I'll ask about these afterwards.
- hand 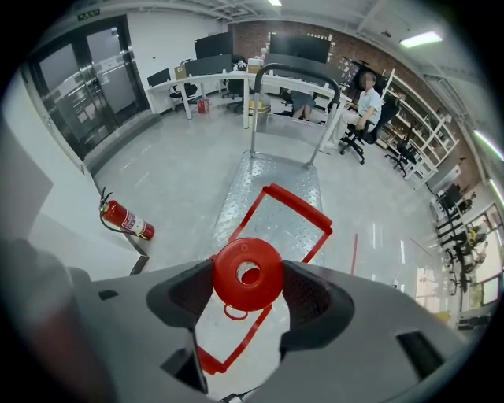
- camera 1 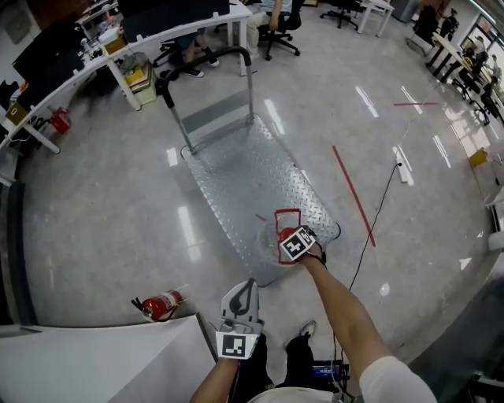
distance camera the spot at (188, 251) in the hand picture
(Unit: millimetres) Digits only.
712

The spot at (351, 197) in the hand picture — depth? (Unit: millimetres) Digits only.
1007

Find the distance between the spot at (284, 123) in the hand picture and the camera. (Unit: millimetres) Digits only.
664

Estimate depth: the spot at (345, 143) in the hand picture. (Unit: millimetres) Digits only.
1619

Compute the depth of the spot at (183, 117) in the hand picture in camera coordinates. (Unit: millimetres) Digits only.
1828

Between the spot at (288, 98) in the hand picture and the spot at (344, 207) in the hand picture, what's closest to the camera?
spot at (344, 207) in the hand picture

